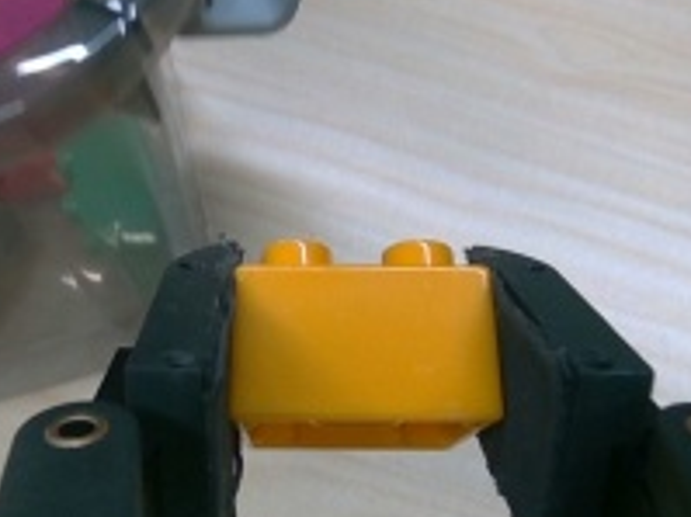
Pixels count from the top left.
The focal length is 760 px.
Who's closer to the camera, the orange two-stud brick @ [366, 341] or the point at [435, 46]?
Going with the orange two-stud brick @ [366, 341].
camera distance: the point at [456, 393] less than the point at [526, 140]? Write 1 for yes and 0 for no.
1
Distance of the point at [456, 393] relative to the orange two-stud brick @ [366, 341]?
The distance is about 12 millimetres.
